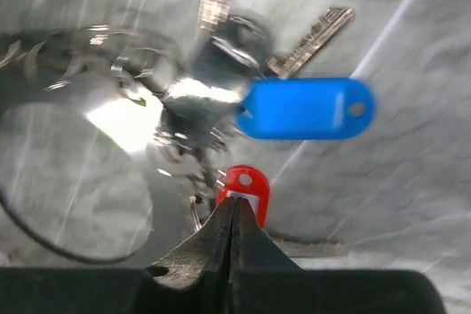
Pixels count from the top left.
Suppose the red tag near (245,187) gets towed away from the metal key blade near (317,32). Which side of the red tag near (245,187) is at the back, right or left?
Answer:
right
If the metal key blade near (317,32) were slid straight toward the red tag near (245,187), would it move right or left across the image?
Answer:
left
